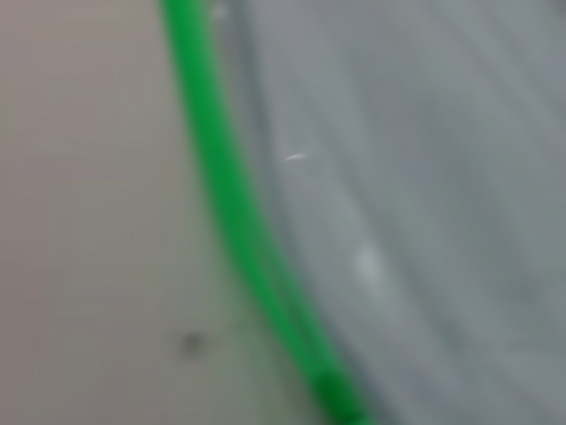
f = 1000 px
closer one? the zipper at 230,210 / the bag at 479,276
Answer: the zipper
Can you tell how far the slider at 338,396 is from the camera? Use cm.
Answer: 22.8 cm
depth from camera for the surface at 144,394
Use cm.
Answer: 19.4 cm
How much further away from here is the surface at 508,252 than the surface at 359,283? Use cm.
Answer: 6.1 cm
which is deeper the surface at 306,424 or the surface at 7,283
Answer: the surface at 306,424
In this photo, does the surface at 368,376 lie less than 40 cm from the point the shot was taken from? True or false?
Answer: true
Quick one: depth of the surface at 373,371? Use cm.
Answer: 24.1 cm
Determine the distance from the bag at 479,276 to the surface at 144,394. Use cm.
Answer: 13.4 cm
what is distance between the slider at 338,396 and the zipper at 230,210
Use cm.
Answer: 5.0 cm
